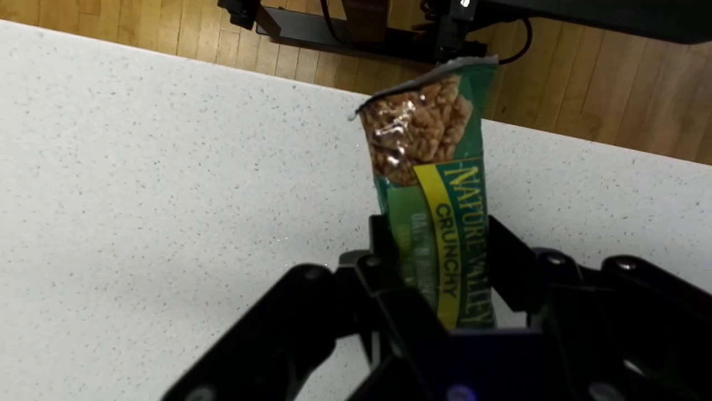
Question: Distance from the green packet @ (437, 211) to the point at (198, 262)? Roughly is fine. Reply in plain English.
Answer: The green packet @ (437, 211) lies at a distance from the point at (198, 262) of about 28 centimetres.

Question: What's the z-distance of the green packet @ (437, 211) from the camera? Roughly is fine. Reply in plain English.
Answer: The green packet @ (437, 211) sits 15 centimetres from the camera.

Question: I need the actual distance from the point at (137, 231) to the point at (563, 209), not the on-screen one. Roughly is fine. Reply in plain English.
Answer: Straight-line distance, the point at (137, 231) to the point at (563, 209): 37 centimetres.

Question: What's the length of the vector from the point at (494, 135) to the point at (129, 263)? Roughly is fine. Reply in plain English.
Answer: The segment joining the point at (494, 135) and the point at (129, 263) has a length of 34 centimetres.

